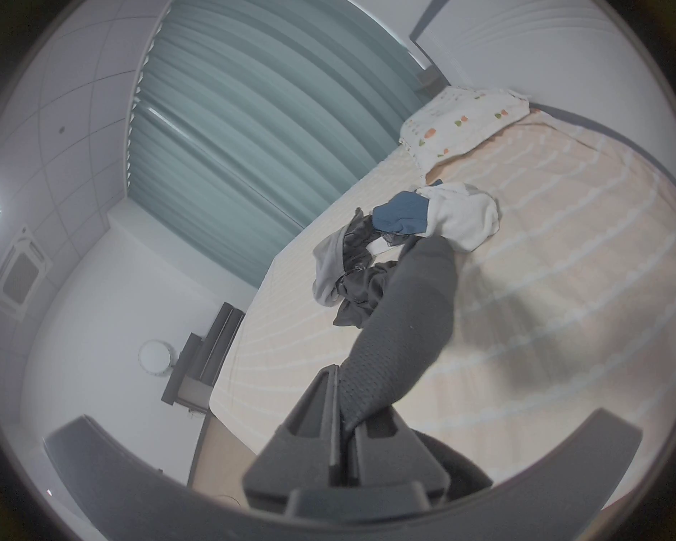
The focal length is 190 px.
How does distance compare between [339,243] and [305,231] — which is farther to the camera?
[305,231]

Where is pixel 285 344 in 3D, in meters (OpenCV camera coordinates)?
(-0.191, 0.268, 0.636)

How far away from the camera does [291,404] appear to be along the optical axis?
0.422m

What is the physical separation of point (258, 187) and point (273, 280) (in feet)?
3.169

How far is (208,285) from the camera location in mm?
2463

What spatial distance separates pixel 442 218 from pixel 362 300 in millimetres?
247

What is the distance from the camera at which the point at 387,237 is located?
1.642 ft

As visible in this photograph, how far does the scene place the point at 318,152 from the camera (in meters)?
1.326

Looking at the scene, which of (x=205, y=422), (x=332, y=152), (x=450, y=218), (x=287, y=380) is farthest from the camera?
(x=205, y=422)

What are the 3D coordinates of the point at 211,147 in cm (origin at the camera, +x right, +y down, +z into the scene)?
(-118.0, -114.5, 132.8)

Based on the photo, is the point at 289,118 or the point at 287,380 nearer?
the point at 287,380

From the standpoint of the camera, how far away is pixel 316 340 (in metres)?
0.511

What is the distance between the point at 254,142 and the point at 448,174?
5.086 feet

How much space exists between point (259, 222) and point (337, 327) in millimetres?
1824

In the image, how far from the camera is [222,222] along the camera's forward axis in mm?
2013

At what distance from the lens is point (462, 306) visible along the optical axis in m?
0.263

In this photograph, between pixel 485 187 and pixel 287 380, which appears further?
pixel 287 380

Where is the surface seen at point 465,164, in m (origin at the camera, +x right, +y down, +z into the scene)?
(0.362, -0.301, 0.422)

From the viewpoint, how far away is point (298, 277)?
93.8 cm

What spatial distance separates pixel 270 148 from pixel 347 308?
1.529 meters

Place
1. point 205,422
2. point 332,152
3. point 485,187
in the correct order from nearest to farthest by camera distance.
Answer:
point 485,187, point 332,152, point 205,422

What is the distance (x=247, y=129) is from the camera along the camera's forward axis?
1.213 metres

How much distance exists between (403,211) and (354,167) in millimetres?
1199
